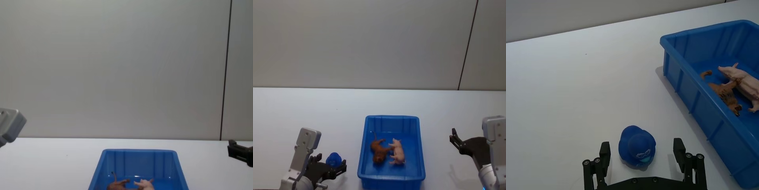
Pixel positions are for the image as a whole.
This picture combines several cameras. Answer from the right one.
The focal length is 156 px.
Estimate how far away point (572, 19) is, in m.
0.44
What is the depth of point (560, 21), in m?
0.43
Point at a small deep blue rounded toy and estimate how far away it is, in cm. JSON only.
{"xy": [637, 146], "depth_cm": 16.3}
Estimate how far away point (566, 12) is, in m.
0.42
